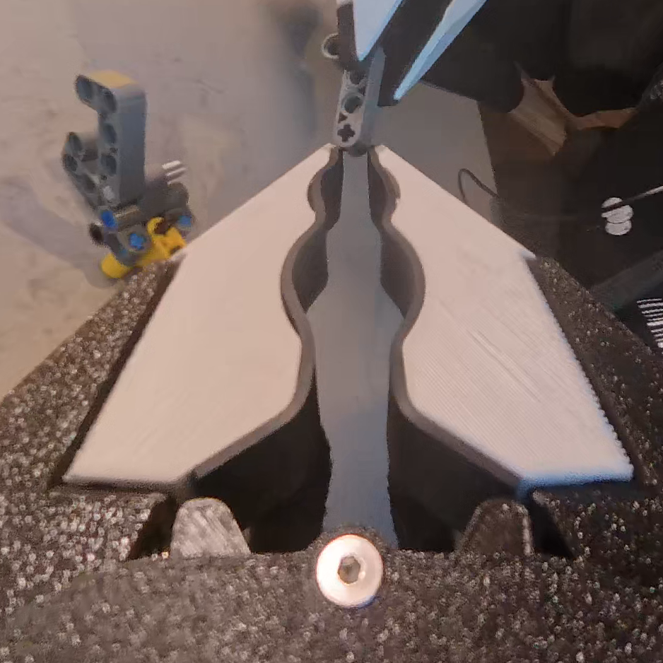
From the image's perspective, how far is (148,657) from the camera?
5.5 cm

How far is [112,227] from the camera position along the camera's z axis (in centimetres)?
14.6

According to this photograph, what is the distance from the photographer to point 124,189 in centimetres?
13.9

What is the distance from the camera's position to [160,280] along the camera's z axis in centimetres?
9.4

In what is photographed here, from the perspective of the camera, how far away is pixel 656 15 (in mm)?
294

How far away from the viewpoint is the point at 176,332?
86mm

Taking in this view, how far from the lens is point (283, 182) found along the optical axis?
11.3 centimetres

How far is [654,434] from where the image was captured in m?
0.071
